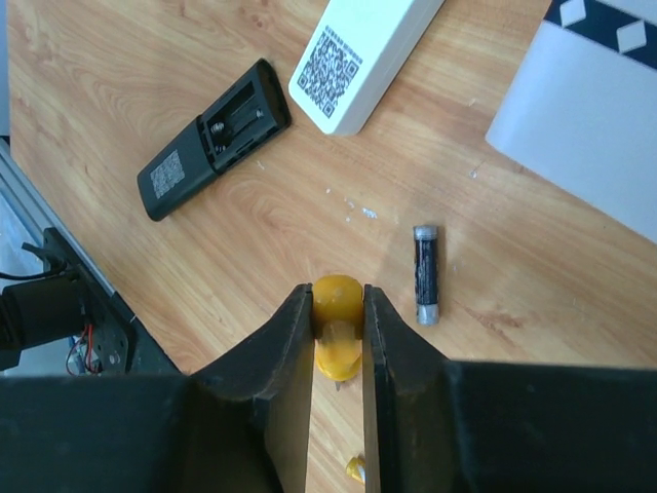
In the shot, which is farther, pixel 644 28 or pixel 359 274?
pixel 359 274

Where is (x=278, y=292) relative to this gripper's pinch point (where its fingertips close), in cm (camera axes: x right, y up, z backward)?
(-2.6, -1.0, -11.3)

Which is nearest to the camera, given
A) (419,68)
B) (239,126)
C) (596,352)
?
(596,352)

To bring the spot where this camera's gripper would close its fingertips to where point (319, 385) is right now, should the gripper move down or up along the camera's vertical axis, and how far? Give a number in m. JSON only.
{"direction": "down", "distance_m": 0.062}

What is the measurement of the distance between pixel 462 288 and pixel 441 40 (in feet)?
0.326

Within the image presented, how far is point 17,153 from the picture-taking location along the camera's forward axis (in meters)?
0.545

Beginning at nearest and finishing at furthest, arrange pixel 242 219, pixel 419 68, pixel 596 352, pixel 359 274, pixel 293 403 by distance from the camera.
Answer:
1. pixel 293 403
2. pixel 596 352
3. pixel 419 68
4. pixel 359 274
5. pixel 242 219

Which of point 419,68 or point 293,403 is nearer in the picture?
point 293,403

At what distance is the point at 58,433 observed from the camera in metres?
0.033

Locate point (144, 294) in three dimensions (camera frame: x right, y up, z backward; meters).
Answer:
(-0.158, -0.041, -0.380)

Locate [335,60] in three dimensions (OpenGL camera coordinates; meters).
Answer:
(0.003, 0.077, -0.180)

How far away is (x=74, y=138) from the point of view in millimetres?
421

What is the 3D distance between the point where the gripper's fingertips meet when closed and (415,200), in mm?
69

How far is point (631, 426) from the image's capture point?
3.1 cm

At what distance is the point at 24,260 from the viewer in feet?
1.934

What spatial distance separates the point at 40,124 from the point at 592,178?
1.740ft

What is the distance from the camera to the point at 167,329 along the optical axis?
362 millimetres

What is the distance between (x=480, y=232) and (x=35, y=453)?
0.541ft

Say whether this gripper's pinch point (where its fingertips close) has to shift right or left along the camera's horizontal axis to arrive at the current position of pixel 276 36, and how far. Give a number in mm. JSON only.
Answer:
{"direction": "left", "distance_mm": 24}

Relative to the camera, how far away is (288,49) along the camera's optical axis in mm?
223

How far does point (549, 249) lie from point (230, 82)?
0.196m

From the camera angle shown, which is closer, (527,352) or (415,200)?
(527,352)

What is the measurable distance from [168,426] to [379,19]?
6.48 inches

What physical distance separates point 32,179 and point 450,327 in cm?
53.5

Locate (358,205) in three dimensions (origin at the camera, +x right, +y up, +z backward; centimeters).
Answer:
(1.5, 1.9, -21.1)

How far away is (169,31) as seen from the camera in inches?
11.36

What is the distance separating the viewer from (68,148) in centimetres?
43.6
